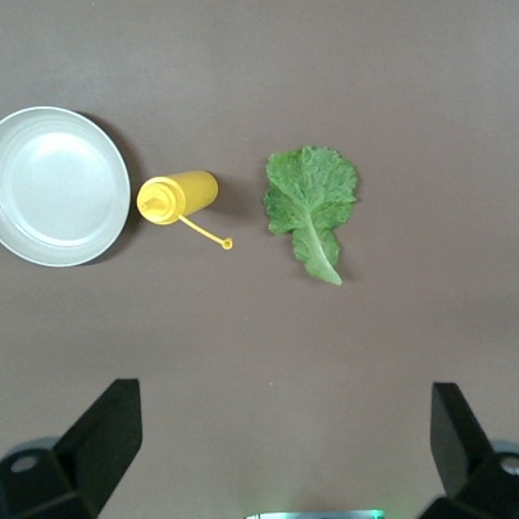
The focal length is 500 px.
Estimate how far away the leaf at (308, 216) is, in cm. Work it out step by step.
Real size ≈ 14.1 cm
Edges: (304, 263), (314, 148)
Apparent size = sqrt((314 - 304)^2 + (263 - 148)^2) = 115 px
Distance from the camera = focal length * real size / apparent size = 500 * 14.1 / 115 = 61.3 cm
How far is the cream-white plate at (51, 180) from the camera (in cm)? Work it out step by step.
Real size ≈ 19.8 cm
Edges: (51, 108), (51, 265)
Apparent size = 265 - 108 = 157 px
Distance from the camera = focal length * real size / apparent size = 500 * 19.8 / 157 = 63.1 cm
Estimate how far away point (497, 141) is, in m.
0.600
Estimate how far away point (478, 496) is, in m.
0.094
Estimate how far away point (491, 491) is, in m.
0.096
